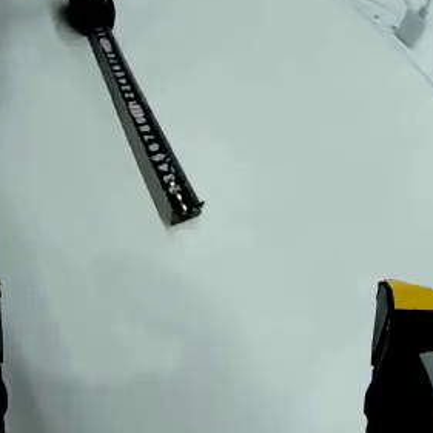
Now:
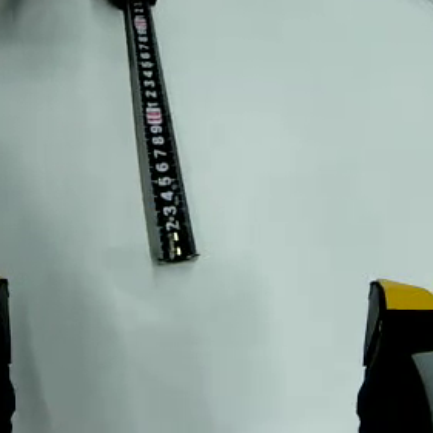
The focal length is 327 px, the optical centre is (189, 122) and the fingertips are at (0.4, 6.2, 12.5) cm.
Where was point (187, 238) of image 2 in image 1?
[189, 195]
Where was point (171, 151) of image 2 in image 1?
[158, 134]
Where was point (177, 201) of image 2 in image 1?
[173, 169]
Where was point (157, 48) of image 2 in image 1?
[126, 60]
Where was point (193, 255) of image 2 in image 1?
[197, 205]
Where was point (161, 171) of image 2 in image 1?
[153, 150]
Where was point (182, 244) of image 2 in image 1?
[186, 200]
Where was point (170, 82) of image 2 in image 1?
[143, 86]
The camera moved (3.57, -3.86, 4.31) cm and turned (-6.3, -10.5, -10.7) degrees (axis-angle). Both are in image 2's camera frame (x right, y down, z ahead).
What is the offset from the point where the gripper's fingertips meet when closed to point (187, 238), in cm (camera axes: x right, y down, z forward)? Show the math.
Match in image 1: (189, 195)
Lens distortion: small
Corrected for the turn = (189, 195) rotated by (6.3, 10.5, 10.7) degrees = (238, 163)
Disparity in y = 163 - 238 = -75 px
Pixels from centre = 163 - 122 = 41 px
Depth = (focal length * move down - pixels from centre * move ahead) / disparity = (327 * (-3.86) - 41 * 4.31) / (-75) = (-1262.22 - 176.71) / (-75) = -1438.93 / (-75) = 19.2 cm
Right of the camera ≈ -0.1 cm
Down from the camera ≈ 7.1 cm
Offset = (right, down, depth) - fingertips = (-0.1, 7.1, 19.2) - (0.4, 6.2, 12.5) = (-0.5, 0.9, 6.7) cm
Between the fingers? no
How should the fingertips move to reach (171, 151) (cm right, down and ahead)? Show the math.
Match in image 1: (158, 134)
Lens distortion: small
Corrected for the turn = (158, 134) rotated by (6.3, 10.5, 10.7) degrees = (219, 98)
Disparity in y = 98 - 151 = -53 px
Pixels from centre = 98 - 122 = -24 px
Depth = (focal length * move down - pixels from centre * move ahead) / disparity = (327 * (-3.86) - (-24) * 4.31) / (-53) = (-1262.22 - (-103.44)) / (-53) = -1158.78 / (-53) = 21.9 cm
Right of the camera = (x - centre x) * depth / focal length = (171 - 189) * 21.9 / 327 = -1.2 cm
Down from the camera = (y - centre y) * depth / focal length = (151 - 122) * 21.9 / 327 = 1.9 cm
Offset = (right, down, depth) - fingertips = (-1.2, 1.9, 21.9) - (0.4, 6.2, 12.5) = (-1.6, -4.3, 9.4) cm
Between the fingers? no
